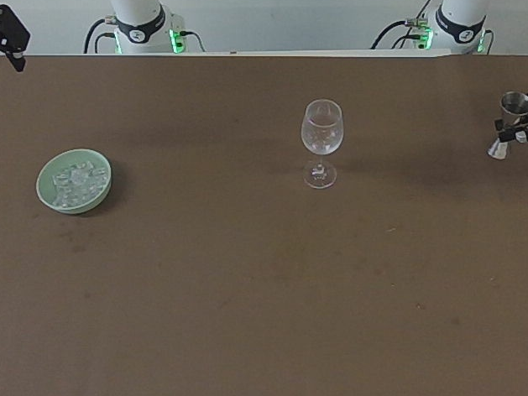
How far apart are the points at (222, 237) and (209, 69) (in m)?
0.44
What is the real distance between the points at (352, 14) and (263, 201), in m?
1.15
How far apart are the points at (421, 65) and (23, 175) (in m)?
0.91
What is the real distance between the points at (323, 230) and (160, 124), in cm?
42.9
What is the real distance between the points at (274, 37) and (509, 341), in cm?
146.0
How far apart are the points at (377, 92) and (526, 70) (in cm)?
36.9
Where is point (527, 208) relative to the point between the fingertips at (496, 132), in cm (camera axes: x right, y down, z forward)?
12.6, 14.0, 17.3
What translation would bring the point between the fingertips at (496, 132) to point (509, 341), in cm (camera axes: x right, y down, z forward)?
3.1, 34.8, 2.6
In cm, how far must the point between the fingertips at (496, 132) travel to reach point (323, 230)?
35.7
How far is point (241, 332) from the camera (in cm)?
86.3
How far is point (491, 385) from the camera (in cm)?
81.9
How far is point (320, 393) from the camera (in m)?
0.81
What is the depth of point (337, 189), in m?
1.03
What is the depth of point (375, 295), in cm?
90.4
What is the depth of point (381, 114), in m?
1.15
